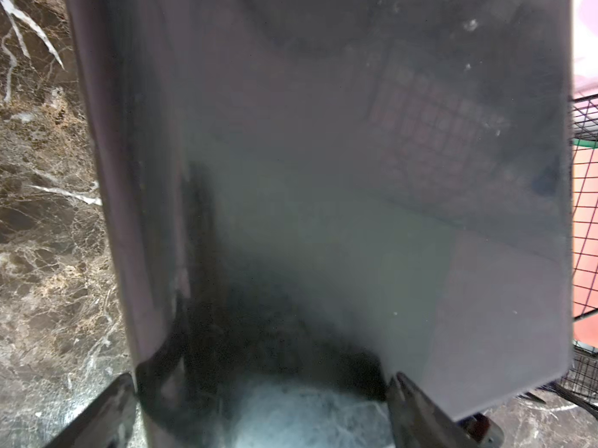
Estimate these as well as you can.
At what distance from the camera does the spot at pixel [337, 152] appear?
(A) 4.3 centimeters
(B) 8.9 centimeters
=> (B) 8.9 centimeters
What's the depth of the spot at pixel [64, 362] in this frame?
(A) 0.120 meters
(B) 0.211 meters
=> (B) 0.211 meters
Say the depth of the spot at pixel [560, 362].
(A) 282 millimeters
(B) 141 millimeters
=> (B) 141 millimeters
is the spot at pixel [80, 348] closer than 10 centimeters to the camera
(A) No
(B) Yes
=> (A) No
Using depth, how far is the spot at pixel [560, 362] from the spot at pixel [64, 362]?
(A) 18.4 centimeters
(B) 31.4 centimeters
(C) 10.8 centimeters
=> (B) 31.4 centimeters
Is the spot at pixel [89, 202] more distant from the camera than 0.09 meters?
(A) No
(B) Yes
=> (B) Yes
